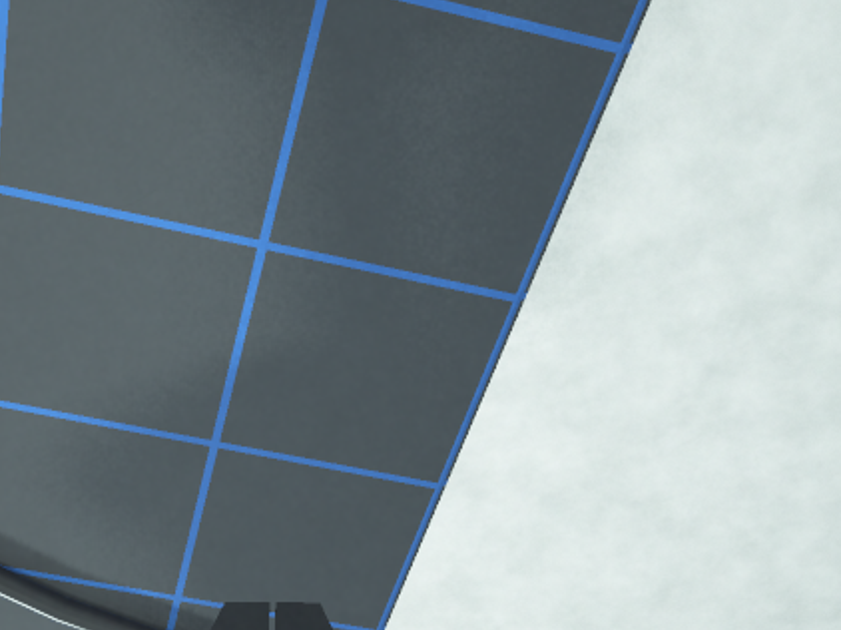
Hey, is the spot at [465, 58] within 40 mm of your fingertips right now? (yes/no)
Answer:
no
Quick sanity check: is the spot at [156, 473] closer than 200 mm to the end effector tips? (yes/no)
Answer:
yes
